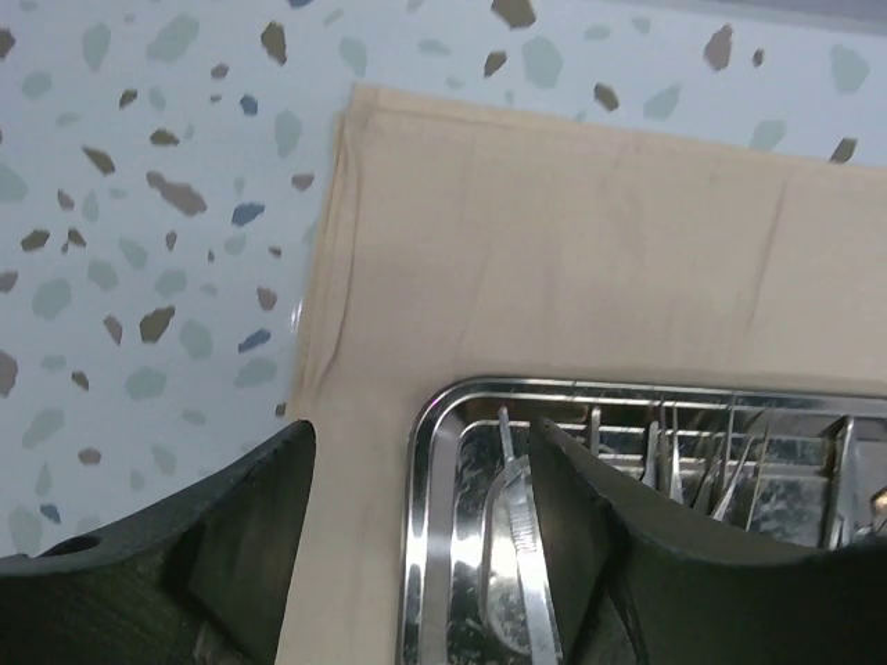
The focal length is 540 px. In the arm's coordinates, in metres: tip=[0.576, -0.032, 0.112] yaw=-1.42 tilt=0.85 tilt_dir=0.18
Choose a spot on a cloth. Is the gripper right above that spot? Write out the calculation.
Cloth: pixel (494, 241)
Spot straight below the gripper: (437, 394)
Offset right in the image ~ 0.025 m
Offset up in the image ~ 0.068 m
Image right, in the arm's axes = (cos(yaw), sin(yaw)) = (cos(-1.42), sin(-1.42)) = (0.150, -0.989)
Image up, in the arm's axes = (-sin(yaw), cos(yaw)) = (0.989, 0.150)
Move = offset right * image right + offset up * image up = 0.025 * (0.150, -0.989) + 0.068 * (0.989, 0.150) = (0.071, -0.015) m
New position = tip + move = (0.576, -0.032) + (0.071, -0.015) = (0.647, -0.047) m
Distance to move = sqrt(0.071**2 + (-0.015)**2) = 0.073 m
Lined up (within 0.02 m)? 0.073 >= 0.02, so no
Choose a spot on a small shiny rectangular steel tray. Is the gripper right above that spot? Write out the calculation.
Small shiny rectangular steel tray: pixel (463, 606)
Spot straight below the gripper: (437, 394)
Offset right in the image ~ 0.012 m
Offset up in the image ~ -0.096 m
Image right, in the arm's axes = (cos(yaw), sin(yaw)) = (cos(-1.42), sin(-1.42)) = (0.150, -0.989)
Image up, in the arm's axes = (-sin(yaw), cos(yaw)) = (0.989, 0.150)
Move = offset right * image right + offset up * image up = 0.012 * (0.150, -0.989) + (-0.096) * (0.989, 0.150) = (-0.093, -0.026) m
New position = tip + move = (0.576, -0.032) + (-0.093, -0.026) = (0.483, -0.058) m
Distance to move = sqrt((-0.093)**2 + (-0.026)**2) = 0.097 m
Lined up (within 0.02 m)? 0.097 >= 0.02, so no
